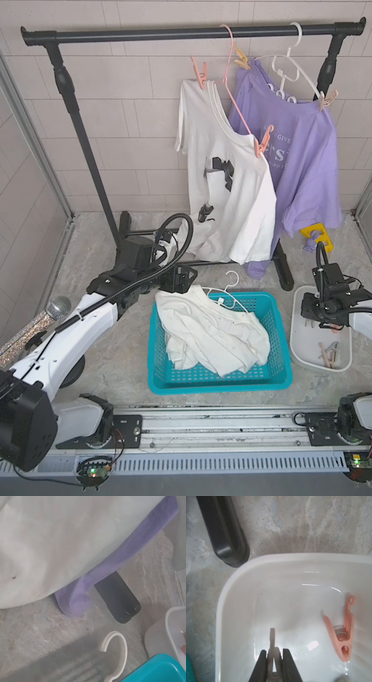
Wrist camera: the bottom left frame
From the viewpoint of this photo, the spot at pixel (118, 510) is 20 cm away.
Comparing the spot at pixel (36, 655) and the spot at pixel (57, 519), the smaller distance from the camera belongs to the spot at pixel (57, 519).
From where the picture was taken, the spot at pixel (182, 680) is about 31 cm away.
